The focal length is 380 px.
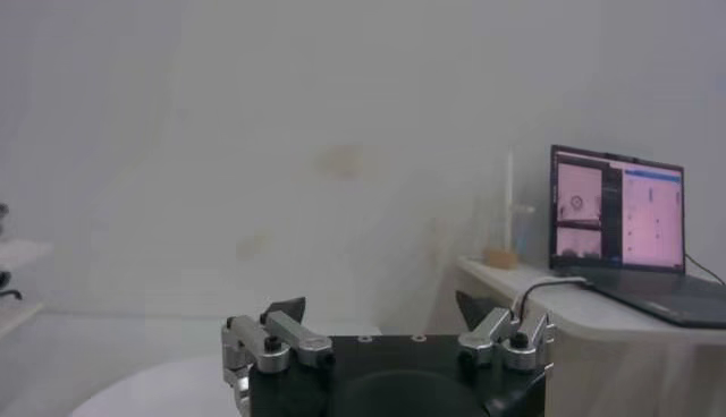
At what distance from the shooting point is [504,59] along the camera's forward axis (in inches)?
30.10

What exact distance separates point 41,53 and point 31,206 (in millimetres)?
250

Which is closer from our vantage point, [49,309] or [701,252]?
[49,309]

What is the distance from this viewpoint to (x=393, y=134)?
734mm

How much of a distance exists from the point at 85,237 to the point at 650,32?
1.227 m

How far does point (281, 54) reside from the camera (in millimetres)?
672

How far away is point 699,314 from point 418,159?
49.6 cm

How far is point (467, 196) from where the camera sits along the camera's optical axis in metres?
0.787

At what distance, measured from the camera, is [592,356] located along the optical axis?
794mm

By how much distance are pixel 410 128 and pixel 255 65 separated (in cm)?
30.9

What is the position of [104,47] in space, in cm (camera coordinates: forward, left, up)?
(61.5, 43.4, 28.0)

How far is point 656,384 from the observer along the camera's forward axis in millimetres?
834

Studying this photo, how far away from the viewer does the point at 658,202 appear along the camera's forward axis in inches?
31.66

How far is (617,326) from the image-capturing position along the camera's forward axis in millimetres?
452

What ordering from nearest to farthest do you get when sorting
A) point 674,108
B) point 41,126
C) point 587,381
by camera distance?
1. point 41,126
2. point 587,381
3. point 674,108

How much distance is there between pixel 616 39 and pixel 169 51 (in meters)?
0.915

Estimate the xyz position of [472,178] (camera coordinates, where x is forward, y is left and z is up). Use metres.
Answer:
(0.783, -0.223, 0.077)

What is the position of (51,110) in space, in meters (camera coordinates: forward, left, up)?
(0.610, 0.518, 0.173)

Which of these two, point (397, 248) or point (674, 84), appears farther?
point (674, 84)

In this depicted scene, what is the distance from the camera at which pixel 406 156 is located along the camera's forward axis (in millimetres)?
746

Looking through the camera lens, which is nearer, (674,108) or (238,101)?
(238,101)

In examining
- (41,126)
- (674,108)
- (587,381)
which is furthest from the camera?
(674,108)

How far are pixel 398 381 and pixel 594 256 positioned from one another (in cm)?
74.9
